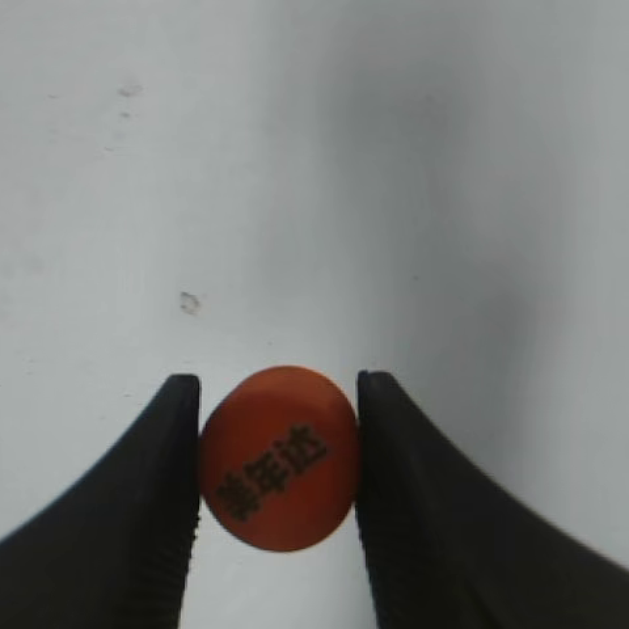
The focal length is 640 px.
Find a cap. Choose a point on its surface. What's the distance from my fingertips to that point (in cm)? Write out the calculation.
Where the fingertips would meet: pixel (281, 425), depth ≈ 12.1 cm
Cap: pixel (278, 455), depth ≈ 10.5 cm
Forward = object depth − fingertip depth = 10.5 − 12.1 = -1.6 cm
Right of the fingertips ≈ 0.0 cm
Down from the fingertips ≈ 0.1 cm
Straight-line distance = √(forward² + right² + down²) = √((-1.6)² + 0.0² + 0.1²) = 1.6 cm
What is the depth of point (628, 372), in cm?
23.5
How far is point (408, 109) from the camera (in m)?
0.235
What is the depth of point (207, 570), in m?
0.247
